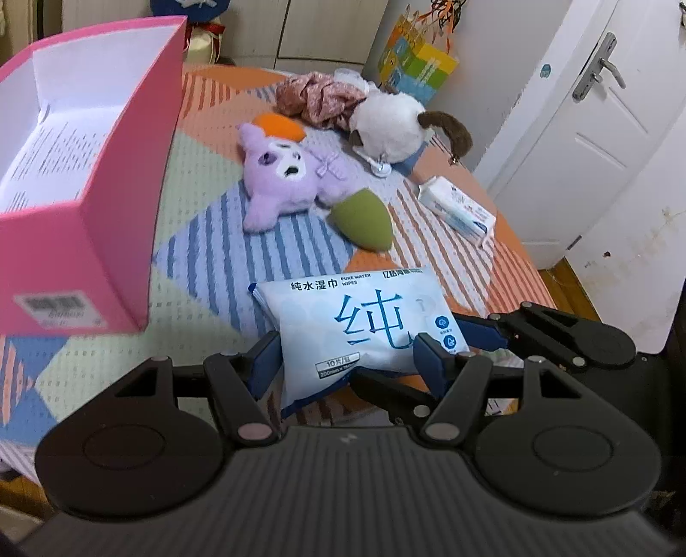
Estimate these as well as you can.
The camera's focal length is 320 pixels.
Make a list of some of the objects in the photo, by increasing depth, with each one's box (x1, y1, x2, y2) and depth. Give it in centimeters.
purple plush toy: [238, 123, 355, 232], 22.7 cm
green plush toy: [329, 189, 394, 252], 24.4 cm
orange plush toy: [252, 113, 306, 143], 26.1 cm
white plush toy: [349, 91, 472, 163], 27.6 cm
pink scrunchie: [276, 72, 366, 131], 29.3 cm
colorful gift bag: [379, 6, 459, 105], 65.4 cm

